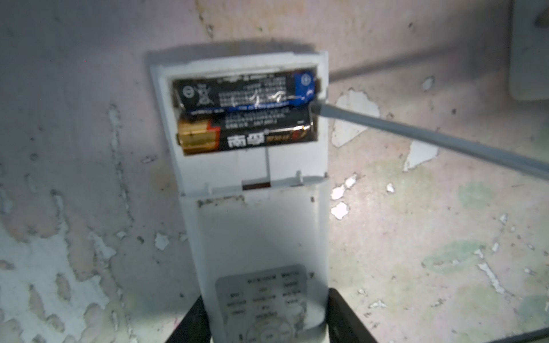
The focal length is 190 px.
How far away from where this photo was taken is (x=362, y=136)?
80 millimetres

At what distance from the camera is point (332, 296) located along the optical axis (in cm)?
8.6

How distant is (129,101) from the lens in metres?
0.068

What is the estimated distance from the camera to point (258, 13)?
64mm

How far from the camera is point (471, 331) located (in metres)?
0.124

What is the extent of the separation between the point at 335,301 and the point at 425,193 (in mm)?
63

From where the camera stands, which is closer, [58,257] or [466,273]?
[58,257]

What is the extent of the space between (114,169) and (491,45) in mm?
150

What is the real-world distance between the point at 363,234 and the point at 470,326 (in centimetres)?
10.6

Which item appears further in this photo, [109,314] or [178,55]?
[109,314]

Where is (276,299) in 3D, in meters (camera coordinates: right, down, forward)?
(0.004, 0.042, 0.077)

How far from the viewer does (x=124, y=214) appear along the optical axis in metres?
0.080

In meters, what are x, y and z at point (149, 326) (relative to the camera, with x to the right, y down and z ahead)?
(-0.060, 0.066, 0.098)

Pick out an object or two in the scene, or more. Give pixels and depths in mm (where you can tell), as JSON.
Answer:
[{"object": "gold-ended battery", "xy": [246, 133], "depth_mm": 62}, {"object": "remote control", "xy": [255, 226]}, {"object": "blue-ended battery", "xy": [238, 92]}]

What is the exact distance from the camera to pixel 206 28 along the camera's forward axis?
2.53 inches

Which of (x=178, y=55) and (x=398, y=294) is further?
(x=398, y=294)

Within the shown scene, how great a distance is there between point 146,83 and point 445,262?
0.161 m

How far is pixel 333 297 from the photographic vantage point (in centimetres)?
8.5
